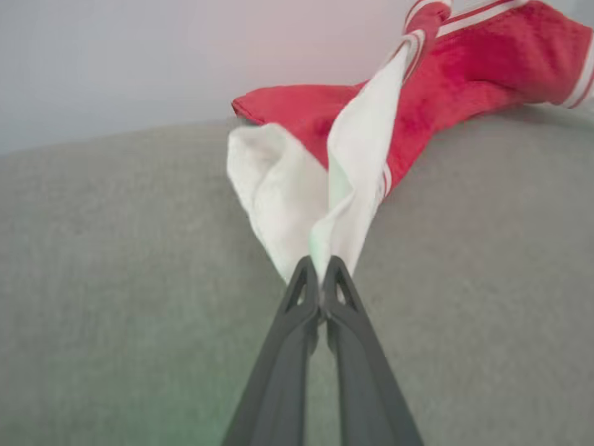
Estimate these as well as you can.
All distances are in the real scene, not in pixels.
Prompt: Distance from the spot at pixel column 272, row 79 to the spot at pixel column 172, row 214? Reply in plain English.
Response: The distance from the spot at pixel column 172, row 214 to the spot at pixel column 272, row 79 is 245 mm.

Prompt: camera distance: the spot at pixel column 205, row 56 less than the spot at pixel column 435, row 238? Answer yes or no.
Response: No

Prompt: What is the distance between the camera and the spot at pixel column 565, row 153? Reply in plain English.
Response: Seen from the camera, the spot at pixel column 565, row 153 lies at a depth of 317 mm.

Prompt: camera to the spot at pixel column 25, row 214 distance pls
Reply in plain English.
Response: In this image, the depth of the spot at pixel column 25, row 214 is roughly 194 mm.

